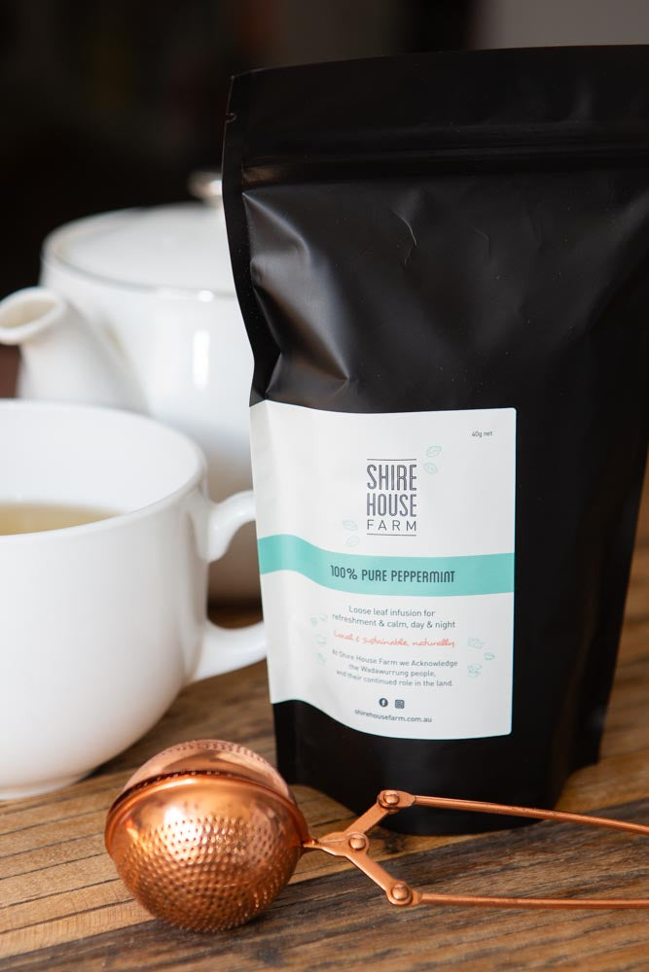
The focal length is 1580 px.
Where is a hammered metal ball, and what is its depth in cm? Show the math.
Location: (205, 840)
Opposite edges: (112, 855), (303, 820)
Size in the image = sqrt((303 - 112)^2 + (855 - 820)^2) = 194 px
Actual size: about 5.1 cm
Depth = focal length * actual size / size in the image = 1580 * 5.1 / 194 = 41.5 cm
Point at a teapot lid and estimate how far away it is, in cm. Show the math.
Location: (150, 247)
Opposite edges: (45, 245), (228, 251)
Size in the image = sqrt((228 - 45)^2 + (251 - 245)^2) = 183 px
Actual size: about 6.8 cm
Depth = focal length * actual size / size in the image = 1580 * 6.8 / 183 = 58.7 cm
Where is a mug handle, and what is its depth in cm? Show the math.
Location: (213, 636)
Opposite edges: (227, 671), (231, 496)
Size in the image = sqrt((231 - 227)^2 + (671 - 496)^2) = 175 px
Actual size: about 5.7 cm
Depth = focal length * actual size / size in the image = 1580 * 5.7 / 175 = 51.5 cm
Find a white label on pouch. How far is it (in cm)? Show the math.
Location: (390, 565)
Opposite edges: (355, 413), (425, 737)
Size in the image = sqrt((425 - 355)^2 + (737 - 413)^2) = 331 px
Actual size: about 9.5 cm
Depth = focal length * actual size / size in the image = 1580 * 9.5 / 331 = 45.3 cm
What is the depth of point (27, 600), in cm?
44.5
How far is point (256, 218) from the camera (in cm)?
45.1
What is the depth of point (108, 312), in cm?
56.7
